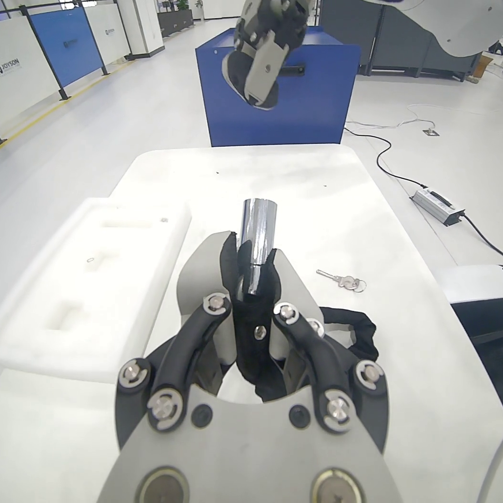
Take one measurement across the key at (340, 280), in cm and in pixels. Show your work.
Real span: about 7.4 cm
Edges: (315, 272), (365, 288)
Span in pixels = sqrt((365 - 315)^2 + (288 - 272)^2) = 52 px
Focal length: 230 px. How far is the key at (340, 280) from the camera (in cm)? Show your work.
Depth = focal length * real span / span in pixels = 230 * 7.4 / 52 = 32.7 cm
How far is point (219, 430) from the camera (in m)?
0.054
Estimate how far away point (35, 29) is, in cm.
258.0
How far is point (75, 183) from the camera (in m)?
1.689
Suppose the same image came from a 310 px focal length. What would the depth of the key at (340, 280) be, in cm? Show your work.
Depth = focal length * real span / span in pixels = 310 * 7.4 / 52 = 44.1 cm
